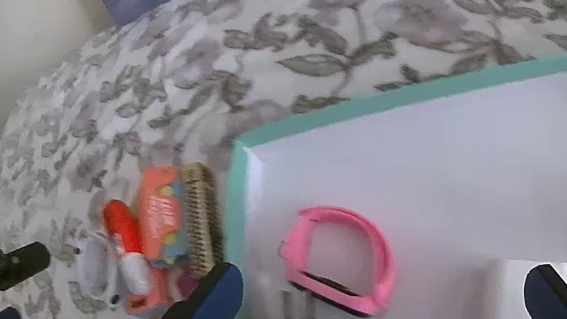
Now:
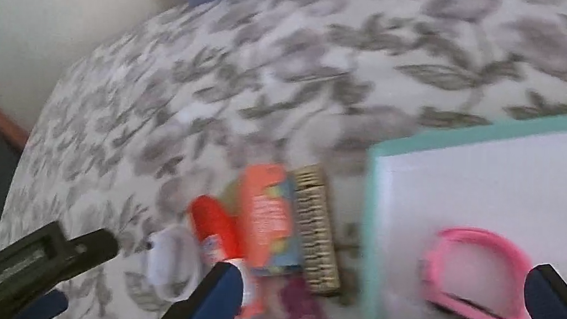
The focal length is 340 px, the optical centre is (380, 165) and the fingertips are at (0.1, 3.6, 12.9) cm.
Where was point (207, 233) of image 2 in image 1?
[112, 234]
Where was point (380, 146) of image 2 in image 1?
[245, 136]
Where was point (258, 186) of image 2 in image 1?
[153, 186]
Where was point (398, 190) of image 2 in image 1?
[265, 177]
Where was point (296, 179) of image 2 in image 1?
[183, 176]
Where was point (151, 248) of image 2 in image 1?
[78, 254]
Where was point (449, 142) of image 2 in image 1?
[311, 124]
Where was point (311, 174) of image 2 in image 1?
[193, 171]
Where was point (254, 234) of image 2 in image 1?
[149, 230]
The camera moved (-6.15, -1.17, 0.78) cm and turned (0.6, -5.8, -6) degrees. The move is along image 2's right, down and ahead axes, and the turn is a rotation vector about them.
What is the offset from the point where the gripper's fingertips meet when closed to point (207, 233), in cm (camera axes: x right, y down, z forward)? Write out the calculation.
In image 1: (112, 234)
Lens distortion: too large to triangulate
Depth ≈ 18.2 cm
Right of the camera ≈ -10.4 cm
Down from the camera ≈ 4.1 cm
Offset = (right, down, depth) − fingertips = (-10.4, 4.1, 18.2) − (0.1, 3.6, 12.9) = (-10.5, 0.5, 5.3) cm
Is that point where the fingertips would close? no
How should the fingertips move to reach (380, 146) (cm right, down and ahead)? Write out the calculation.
In image 1: (245, 136)
Lens distortion: too large to triangulate
Depth ≈ 19.4 cm
Right of the camera = (x − centre x) × depth / focal length = (380 − 380) × 19.4 / 340 = 0.0 cm
Down from the camera = (y − centre y) × depth / focal length = (146 − 165) × 19.4 / 340 = -1.1 cm
Offset = (right, down, depth) − fingertips = (0.0, -1.1, 19.4) − (0.1, 3.6, 12.9) = (-0.1, -4.7, 6.5) cm
Is that point where the fingertips would close? no
